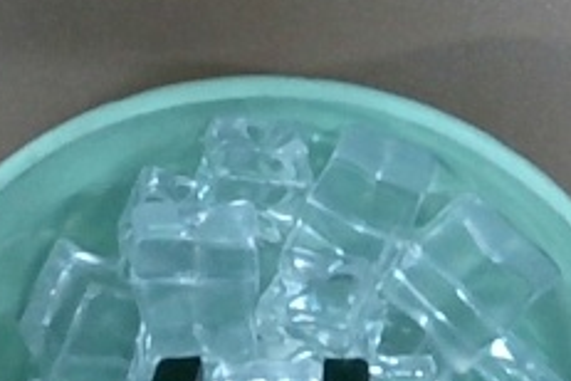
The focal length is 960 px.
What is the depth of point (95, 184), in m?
0.18
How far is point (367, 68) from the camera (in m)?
0.20
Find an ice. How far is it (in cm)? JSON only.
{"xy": [470, 273], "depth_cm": 18.1}
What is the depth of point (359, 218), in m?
0.18
